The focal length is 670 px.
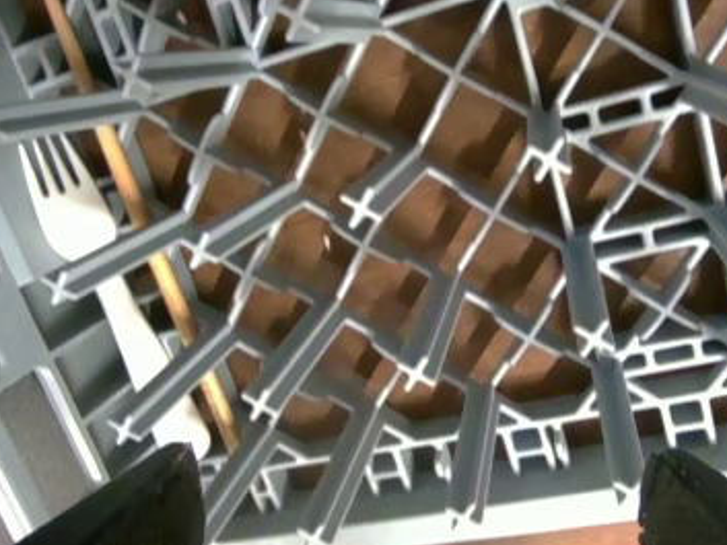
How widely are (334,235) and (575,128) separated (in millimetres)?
112

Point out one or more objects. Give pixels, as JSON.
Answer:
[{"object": "grey rack", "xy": [532, 136]}]

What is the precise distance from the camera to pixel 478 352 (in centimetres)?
30.0

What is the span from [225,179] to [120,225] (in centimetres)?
4.9

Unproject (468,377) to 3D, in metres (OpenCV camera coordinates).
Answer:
(0.047, 0.046, 0.298)

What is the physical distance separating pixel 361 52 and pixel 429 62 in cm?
2.7

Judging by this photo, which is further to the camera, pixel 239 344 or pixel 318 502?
pixel 239 344

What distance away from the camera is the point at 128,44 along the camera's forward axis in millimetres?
273

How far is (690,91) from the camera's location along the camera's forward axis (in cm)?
21.6

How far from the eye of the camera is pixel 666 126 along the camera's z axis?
9.17 inches

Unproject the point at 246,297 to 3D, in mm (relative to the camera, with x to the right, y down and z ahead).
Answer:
(-50, 10, 296)

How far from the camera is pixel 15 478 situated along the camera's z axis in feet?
0.845

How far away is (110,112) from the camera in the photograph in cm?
26.4

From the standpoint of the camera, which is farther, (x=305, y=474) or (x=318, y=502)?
(x=305, y=474)

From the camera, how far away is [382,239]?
284 millimetres

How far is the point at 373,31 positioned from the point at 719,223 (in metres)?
0.141

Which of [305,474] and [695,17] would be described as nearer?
[695,17]

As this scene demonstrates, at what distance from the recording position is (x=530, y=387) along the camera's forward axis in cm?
29.5
